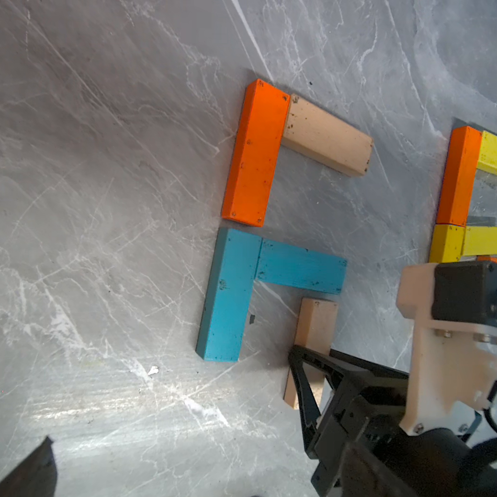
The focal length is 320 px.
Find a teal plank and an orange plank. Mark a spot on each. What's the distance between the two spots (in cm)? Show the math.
Teal plank: at (229, 293), depth ≈ 22.9 cm
Orange plank: at (264, 113), depth ≈ 22.1 cm
Difference across the image ≈ 11.8 cm
Depth difference = 22.9 - 22.1 = 0.8 cm
Distance = sqrt(difference across the image^2 + depth difference^2) = sqrt(11.8^2 + 0.8^2) = 11.8 cm
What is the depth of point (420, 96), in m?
0.303
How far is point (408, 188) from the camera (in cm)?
31.3
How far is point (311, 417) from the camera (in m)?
0.234
